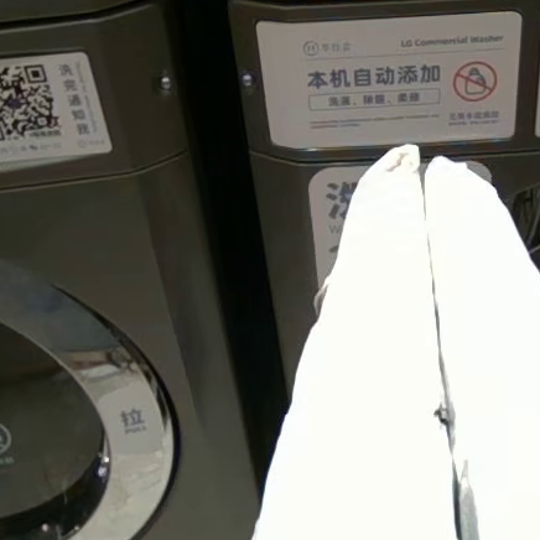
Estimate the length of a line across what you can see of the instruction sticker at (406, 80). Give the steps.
Real size: about 19.0 cm
Endpoints: (264, 86), (516, 76)
Size in pixels = sqrt((516 - 264)^2 + (86 - 76)^2) = 252 px
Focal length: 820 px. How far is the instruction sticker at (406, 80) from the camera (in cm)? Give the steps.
Distance = focal length * real size / size in pixels = 820 * 19.0 / 252 = 61.8 cm
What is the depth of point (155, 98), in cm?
63.5
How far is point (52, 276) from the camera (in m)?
0.712
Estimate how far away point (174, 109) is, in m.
0.653
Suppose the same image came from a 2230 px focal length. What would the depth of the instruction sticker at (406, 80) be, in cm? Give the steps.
Distance = focal length * real size / size in pixels = 2230 * 19.0 / 252 = 168.1 cm
